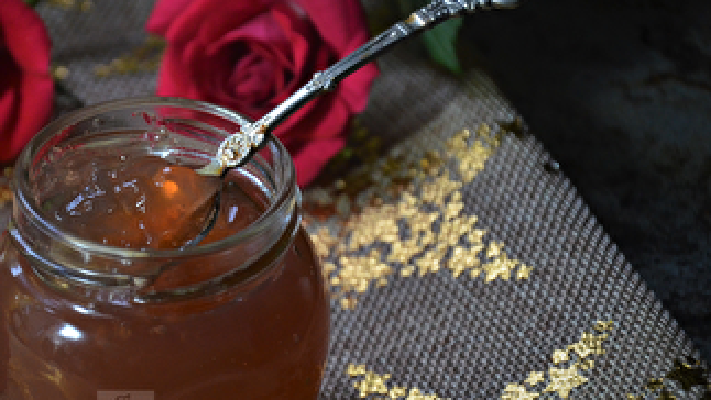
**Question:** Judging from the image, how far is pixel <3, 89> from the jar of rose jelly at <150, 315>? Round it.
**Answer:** ~14 cm.

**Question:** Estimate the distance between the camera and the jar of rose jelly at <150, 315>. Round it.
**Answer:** ~32 cm.

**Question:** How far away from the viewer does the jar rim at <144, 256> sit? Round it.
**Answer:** ~32 cm.

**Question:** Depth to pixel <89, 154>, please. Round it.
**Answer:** ~36 cm.

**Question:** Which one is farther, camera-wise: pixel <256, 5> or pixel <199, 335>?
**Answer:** Pixel <256, 5>.

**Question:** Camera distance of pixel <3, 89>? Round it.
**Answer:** ~44 cm.

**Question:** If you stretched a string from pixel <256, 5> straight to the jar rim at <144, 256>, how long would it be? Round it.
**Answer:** ~13 cm.

